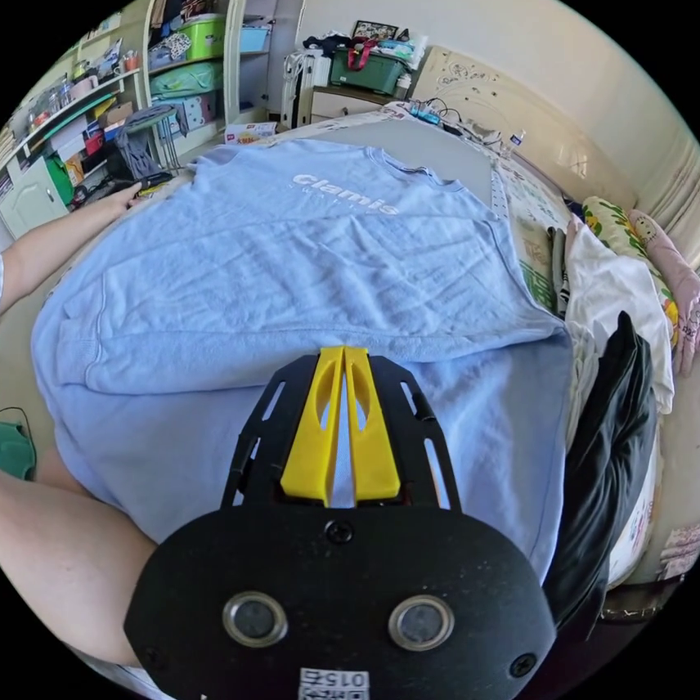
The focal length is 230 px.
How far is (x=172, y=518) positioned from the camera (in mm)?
145

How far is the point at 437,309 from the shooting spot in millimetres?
303

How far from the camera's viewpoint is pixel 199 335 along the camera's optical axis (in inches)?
8.88

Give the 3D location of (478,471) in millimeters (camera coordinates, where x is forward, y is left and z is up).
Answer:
(220, -149, -138)

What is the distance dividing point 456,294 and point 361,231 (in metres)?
0.18

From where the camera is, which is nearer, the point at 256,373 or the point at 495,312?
the point at 256,373

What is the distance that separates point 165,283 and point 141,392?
14.9 cm

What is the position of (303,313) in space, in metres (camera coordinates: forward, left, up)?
(0.264, 0.054, 0.043)

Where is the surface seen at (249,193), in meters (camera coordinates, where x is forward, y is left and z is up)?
(0.361, 0.190, 0.302)

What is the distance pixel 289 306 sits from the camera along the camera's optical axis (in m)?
0.27

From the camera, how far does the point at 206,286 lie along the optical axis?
0.837ft

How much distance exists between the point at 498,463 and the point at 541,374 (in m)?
0.17

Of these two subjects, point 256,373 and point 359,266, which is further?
point 359,266

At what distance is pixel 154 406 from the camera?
0.608 ft

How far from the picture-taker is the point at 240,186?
0.37 meters

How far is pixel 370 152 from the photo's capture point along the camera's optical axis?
0.53 m

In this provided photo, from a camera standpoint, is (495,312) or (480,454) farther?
(495,312)

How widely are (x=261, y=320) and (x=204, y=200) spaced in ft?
1.04

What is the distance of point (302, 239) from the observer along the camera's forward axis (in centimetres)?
31.9

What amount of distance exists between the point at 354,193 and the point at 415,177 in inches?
9.12

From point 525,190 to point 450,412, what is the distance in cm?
150.0
